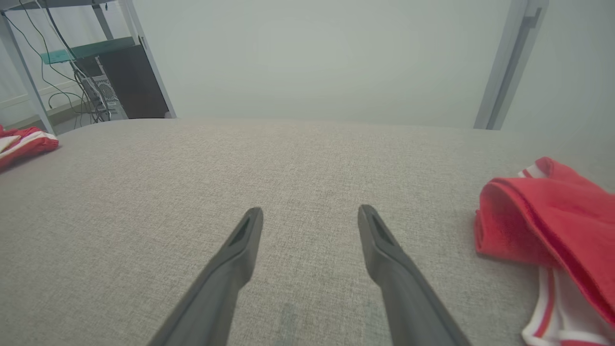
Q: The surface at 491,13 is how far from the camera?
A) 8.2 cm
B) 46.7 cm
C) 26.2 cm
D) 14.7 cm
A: B
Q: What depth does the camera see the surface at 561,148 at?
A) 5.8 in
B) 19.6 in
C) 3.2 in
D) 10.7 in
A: D
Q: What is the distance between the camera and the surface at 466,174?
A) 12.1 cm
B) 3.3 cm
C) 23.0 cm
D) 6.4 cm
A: C
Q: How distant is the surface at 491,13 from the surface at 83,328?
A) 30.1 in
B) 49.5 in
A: A
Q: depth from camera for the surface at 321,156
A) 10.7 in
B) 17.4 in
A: A
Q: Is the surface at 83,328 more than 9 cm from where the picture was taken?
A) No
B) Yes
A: B
